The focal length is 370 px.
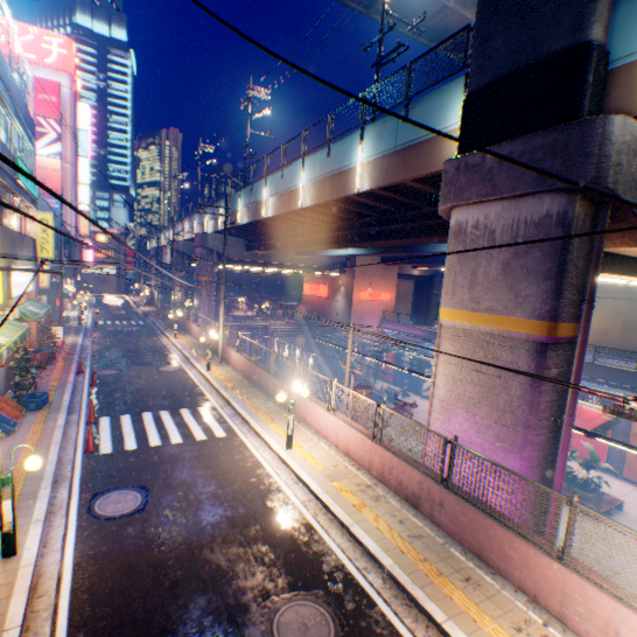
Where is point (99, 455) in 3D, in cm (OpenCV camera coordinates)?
(-681, 426, 1119)

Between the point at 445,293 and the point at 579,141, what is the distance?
4448 mm

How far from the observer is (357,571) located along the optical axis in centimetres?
762

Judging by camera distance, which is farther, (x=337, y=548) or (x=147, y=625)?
(x=337, y=548)

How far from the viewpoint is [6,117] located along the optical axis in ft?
49.1

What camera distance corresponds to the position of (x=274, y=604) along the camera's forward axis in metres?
6.61

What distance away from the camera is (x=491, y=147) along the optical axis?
31.6ft

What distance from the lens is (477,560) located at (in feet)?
26.0

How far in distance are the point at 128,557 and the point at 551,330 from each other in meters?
10.2

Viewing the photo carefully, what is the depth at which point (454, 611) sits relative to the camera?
21.8 ft

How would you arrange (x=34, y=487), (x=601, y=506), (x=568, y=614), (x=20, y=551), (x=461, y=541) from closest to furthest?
(x=568, y=614), (x=20, y=551), (x=461, y=541), (x=34, y=487), (x=601, y=506)

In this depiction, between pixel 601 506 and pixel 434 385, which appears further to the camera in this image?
pixel 601 506

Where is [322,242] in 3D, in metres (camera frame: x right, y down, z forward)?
(0.22, -5.00, 24.66)

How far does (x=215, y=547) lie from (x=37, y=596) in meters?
3.16

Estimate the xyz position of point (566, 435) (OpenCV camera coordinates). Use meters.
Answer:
(5.76, 2.74, 8.93)

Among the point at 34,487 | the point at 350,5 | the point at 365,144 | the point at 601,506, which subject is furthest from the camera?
the point at 350,5

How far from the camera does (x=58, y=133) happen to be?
1784 inches

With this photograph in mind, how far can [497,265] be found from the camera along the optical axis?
951 cm

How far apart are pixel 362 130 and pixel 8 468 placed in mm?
16534

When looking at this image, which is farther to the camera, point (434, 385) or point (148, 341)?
point (148, 341)

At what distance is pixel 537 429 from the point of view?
891cm

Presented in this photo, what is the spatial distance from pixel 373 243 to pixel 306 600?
56.6 feet

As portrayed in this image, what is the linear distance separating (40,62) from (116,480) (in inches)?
2228
